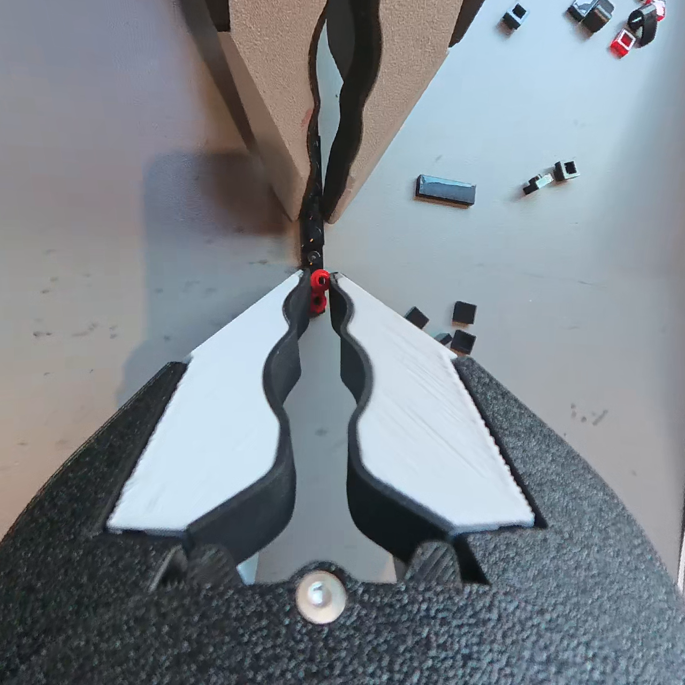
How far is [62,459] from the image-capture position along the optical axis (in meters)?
0.14

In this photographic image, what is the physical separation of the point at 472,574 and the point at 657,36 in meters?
0.25

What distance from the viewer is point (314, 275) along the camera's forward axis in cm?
15.2

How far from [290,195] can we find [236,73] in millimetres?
40

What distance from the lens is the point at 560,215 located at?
0.604 ft

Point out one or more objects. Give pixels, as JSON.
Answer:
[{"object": "small round red stud", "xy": [320, 285]}]

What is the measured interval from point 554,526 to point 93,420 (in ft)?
0.45

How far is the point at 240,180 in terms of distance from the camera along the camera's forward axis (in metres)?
0.15

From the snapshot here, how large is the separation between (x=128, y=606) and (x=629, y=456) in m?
0.20

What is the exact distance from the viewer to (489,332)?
6.96 inches

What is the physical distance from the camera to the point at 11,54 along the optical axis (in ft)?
0.44

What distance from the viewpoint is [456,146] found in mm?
173

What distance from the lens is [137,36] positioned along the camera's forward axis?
14.3 cm

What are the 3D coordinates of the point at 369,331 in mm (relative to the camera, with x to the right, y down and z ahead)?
(6, -3, 107)

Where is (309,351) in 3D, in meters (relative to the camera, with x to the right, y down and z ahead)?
(-0.013, 0.002, 0.159)
